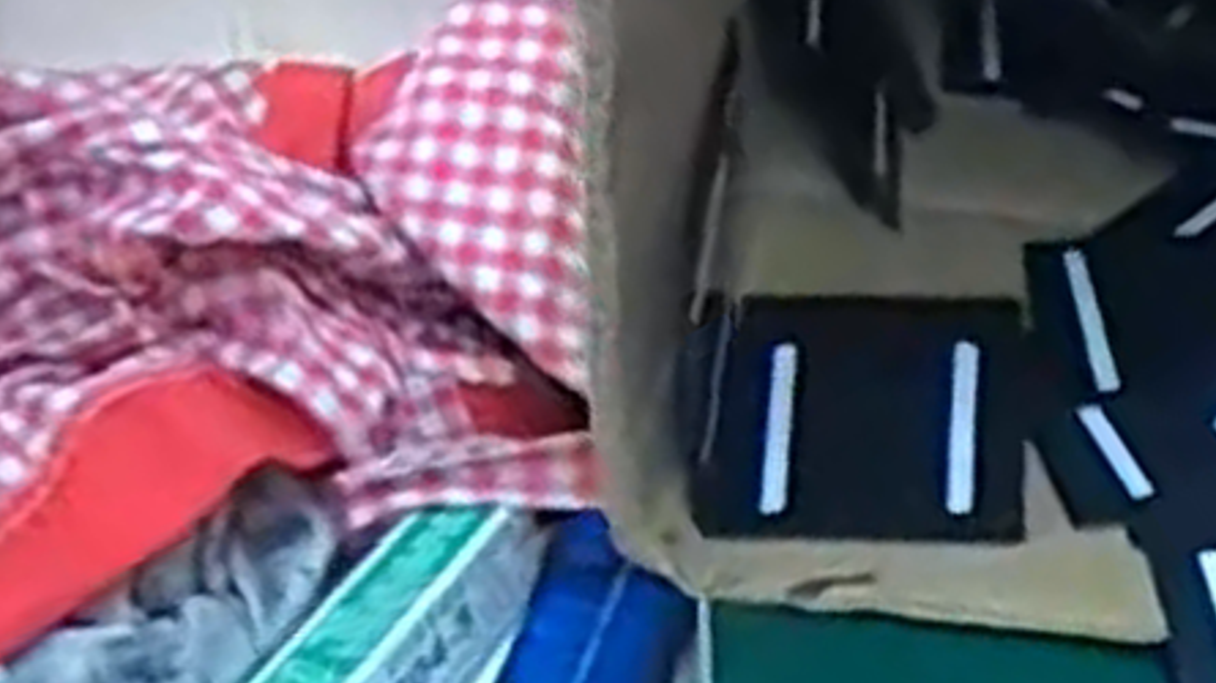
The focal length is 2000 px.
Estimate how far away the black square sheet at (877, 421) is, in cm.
52.9
